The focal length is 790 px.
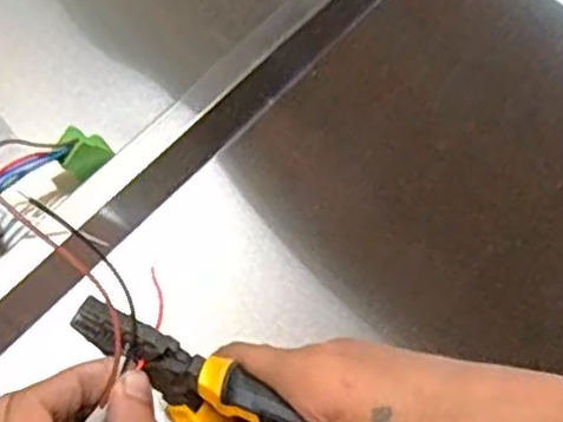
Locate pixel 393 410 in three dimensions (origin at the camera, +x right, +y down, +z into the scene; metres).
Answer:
(0.041, 0.076, 0.299)

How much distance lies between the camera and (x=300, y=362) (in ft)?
1.05

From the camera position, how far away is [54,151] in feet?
1.46

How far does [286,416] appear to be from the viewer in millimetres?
324

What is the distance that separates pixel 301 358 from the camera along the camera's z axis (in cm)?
32.1

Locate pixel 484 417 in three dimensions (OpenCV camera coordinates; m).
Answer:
(0.074, 0.078, 0.298)

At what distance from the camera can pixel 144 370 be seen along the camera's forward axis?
33.1 cm

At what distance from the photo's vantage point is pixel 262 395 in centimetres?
32.9

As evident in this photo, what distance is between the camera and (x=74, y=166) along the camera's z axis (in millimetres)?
457

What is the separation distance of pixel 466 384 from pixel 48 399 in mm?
161

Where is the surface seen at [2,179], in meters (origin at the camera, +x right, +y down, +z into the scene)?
(-0.152, -0.016, 0.419)

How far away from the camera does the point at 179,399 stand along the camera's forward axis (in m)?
0.34

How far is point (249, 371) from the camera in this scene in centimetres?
33.4
